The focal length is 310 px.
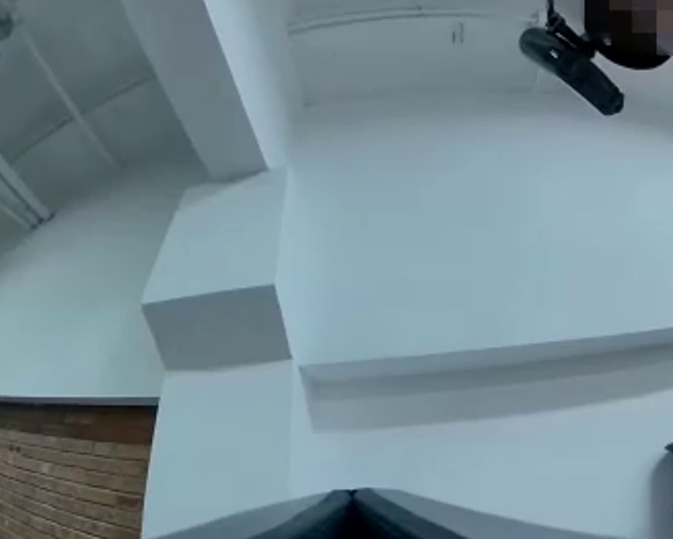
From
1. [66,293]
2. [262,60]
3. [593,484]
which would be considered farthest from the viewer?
[66,293]

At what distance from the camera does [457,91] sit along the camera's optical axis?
1.750 metres

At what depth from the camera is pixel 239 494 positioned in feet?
1.888

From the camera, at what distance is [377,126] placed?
5.101 ft

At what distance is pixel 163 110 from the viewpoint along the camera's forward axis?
5.898 feet

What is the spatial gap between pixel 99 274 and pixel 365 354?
1.346 meters

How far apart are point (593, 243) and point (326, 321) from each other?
93.3cm

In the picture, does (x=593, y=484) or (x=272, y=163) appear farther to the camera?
(x=272, y=163)

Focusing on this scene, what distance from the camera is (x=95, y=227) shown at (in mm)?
1618

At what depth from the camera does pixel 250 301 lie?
0.759 m

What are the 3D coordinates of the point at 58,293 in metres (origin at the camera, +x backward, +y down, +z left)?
(-1.319, 0.054, 1.441)

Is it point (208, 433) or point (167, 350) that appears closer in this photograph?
point (208, 433)

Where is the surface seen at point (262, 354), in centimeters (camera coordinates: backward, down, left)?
(-78.6, 22.1, 19.8)

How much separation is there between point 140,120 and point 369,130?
4.873 feet

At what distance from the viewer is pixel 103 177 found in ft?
6.801

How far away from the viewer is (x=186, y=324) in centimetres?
79.6

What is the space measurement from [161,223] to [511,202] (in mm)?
1530

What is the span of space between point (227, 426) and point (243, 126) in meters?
0.902

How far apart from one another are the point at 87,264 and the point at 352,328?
147.1cm

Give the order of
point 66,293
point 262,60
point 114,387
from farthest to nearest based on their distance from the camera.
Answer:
point 66,293, point 262,60, point 114,387

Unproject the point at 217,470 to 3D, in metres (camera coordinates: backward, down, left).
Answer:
(-0.623, 0.474, 0.297)

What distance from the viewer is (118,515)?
2.392ft

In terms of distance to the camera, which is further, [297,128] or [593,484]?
[297,128]
